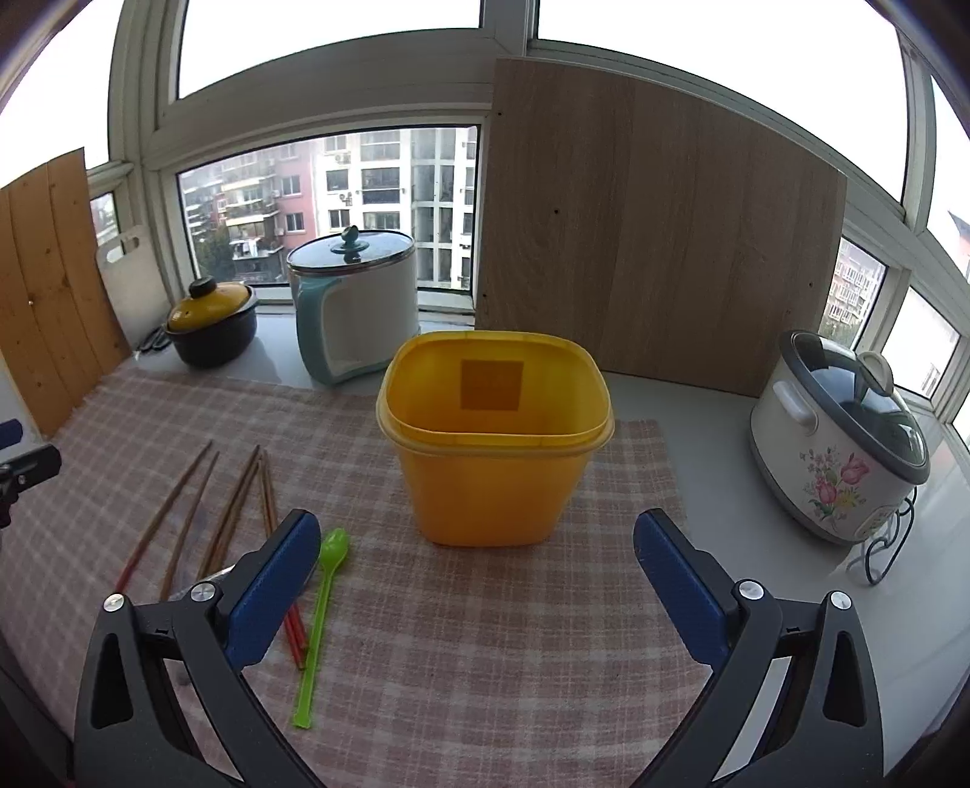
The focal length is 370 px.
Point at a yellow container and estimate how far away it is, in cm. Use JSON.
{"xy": [493, 422], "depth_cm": 31.7}
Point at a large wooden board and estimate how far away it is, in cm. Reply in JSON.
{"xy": [655, 228], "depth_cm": 39.2}
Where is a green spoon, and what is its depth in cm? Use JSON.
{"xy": [334, 548], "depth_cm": 26.1}
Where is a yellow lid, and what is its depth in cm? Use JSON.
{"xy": [210, 302], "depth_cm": 42.6}
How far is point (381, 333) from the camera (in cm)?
43.7
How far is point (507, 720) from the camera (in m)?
0.18
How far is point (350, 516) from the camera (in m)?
0.30
